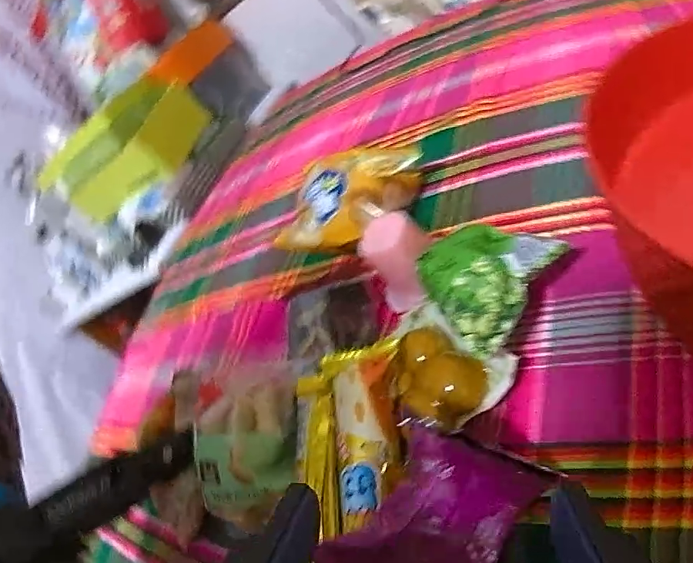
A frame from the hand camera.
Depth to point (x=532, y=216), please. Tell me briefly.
About 9.1 in from the camera.
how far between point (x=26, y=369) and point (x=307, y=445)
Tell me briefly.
Looks like 48.1 in.
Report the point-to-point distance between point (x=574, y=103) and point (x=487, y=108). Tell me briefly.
Looks like 2.8 in.
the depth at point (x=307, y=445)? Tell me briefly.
Somewhere near 7.5 in.
